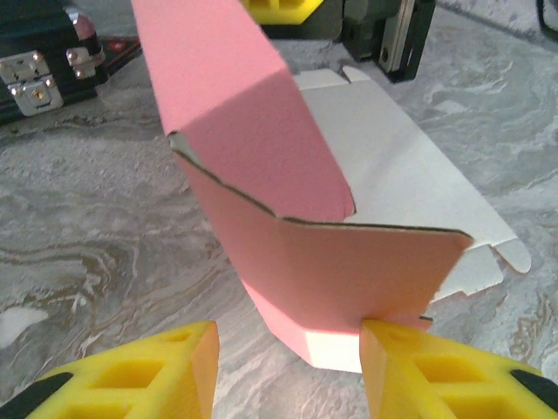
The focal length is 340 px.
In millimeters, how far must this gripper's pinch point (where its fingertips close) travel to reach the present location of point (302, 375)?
85

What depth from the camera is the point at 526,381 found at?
0.059m

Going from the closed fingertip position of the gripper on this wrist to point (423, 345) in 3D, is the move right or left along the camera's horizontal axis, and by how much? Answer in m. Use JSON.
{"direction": "right", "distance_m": 0.029}

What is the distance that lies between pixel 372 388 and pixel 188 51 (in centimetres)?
8.9

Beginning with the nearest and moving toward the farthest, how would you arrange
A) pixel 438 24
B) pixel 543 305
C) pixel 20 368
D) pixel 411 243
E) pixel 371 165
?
pixel 411 243 → pixel 20 368 → pixel 543 305 → pixel 371 165 → pixel 438 24

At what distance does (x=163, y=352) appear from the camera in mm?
72

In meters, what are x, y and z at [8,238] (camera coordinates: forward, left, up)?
(0.191, 0.155, -0.016)

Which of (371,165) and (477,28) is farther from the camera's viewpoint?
(477,28)

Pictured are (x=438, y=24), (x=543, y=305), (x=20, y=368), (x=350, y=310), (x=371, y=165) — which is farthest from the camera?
(x=438, y=24)

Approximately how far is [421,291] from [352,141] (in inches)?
8.44

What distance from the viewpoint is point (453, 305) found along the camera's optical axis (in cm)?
19.6

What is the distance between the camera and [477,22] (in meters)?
0.482

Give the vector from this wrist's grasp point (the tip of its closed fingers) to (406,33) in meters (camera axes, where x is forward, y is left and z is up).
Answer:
(0.041, -0.048, 0.105)

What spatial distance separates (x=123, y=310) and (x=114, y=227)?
0.176 ft

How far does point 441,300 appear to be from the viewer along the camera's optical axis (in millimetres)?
197

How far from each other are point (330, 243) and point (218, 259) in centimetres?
14.4

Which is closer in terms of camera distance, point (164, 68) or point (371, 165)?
point (164, 68)

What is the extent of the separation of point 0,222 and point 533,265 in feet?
1.078

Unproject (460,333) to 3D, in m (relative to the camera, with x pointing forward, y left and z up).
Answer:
(0.186, -0.097, -0.068)

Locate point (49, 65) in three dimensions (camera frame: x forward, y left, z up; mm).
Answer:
(225, 156, 96)

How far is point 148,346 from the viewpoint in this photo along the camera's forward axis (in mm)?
75

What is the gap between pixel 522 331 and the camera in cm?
19.1

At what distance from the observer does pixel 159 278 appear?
18.7cm

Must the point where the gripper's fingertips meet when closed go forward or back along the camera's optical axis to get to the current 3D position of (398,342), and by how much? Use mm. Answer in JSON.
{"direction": "back", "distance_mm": 18}

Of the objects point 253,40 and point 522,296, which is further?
point 522,296

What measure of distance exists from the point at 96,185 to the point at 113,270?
6.6 cm

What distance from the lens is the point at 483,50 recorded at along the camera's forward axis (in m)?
0.409
